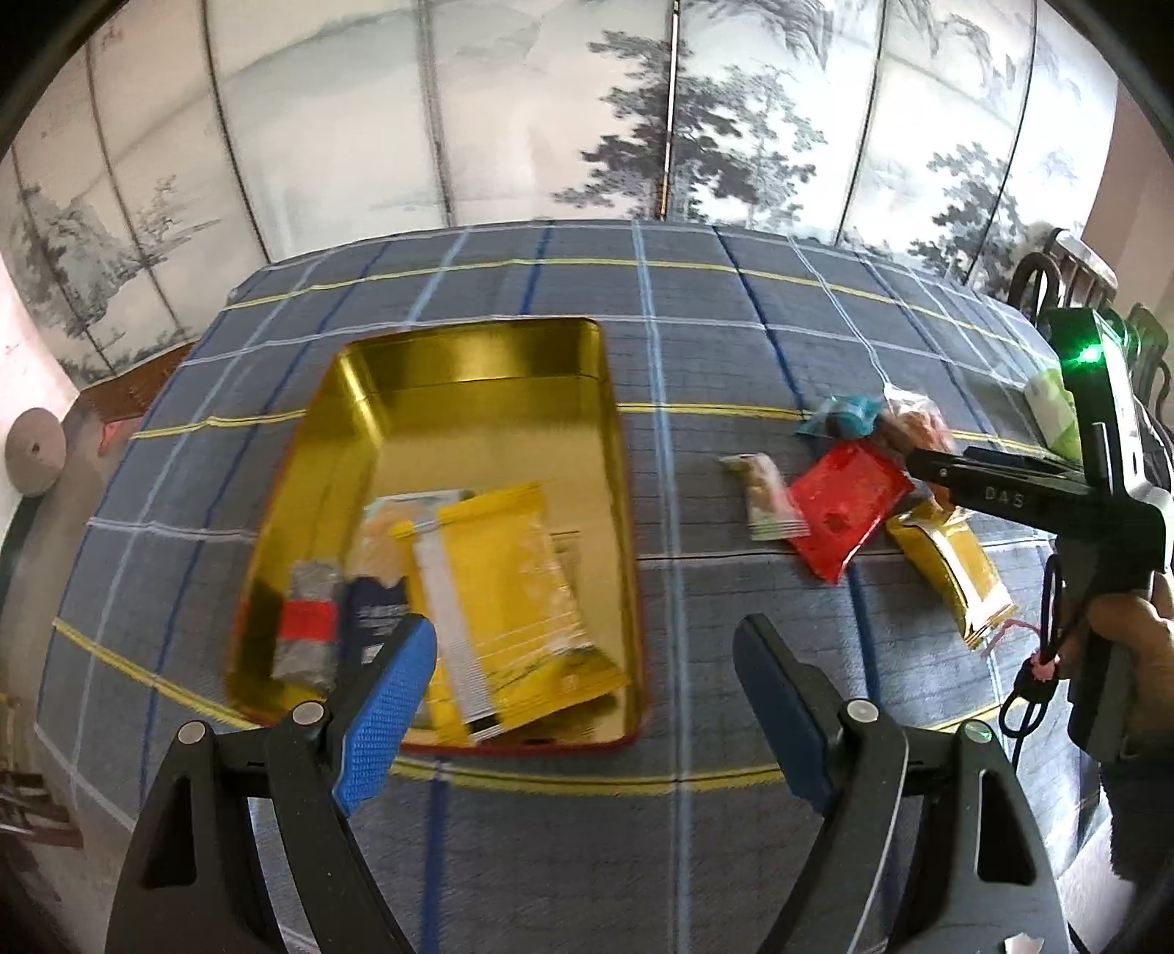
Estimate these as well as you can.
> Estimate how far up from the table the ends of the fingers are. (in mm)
The tips are 74 mm up.
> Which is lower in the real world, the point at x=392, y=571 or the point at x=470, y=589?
The point at x=392, y=571 is lower.
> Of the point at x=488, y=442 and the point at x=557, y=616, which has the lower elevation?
It's the point at x=488, y=442.
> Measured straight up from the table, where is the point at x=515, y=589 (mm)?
It's 42 mm up.
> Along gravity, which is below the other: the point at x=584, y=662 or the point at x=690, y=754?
The point at x=690, y=754 is lower.
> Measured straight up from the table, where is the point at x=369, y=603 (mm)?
Its height is 19 mm.
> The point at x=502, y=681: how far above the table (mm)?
Its height is 39 mm.
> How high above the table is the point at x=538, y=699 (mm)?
It's 36 mm up.
